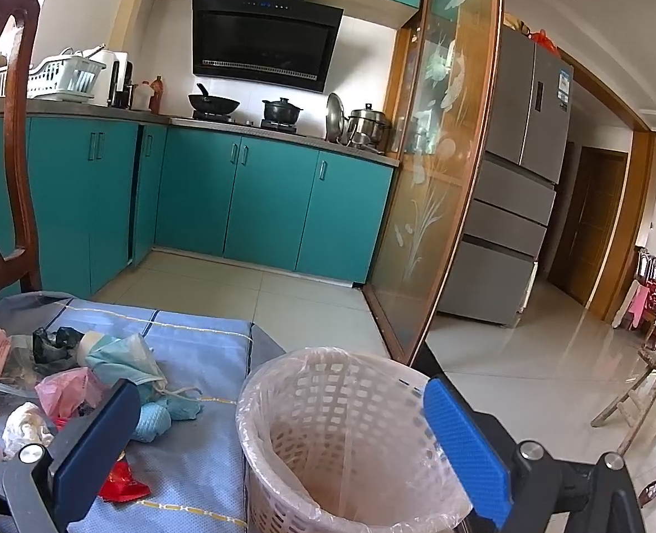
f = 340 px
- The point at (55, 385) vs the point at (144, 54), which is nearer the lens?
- the point at (55, 385)
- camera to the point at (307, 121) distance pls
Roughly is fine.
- around 2.1 meters
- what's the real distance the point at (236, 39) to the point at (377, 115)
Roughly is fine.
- around 1.0 meters
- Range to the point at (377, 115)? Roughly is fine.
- around 2.0 meters
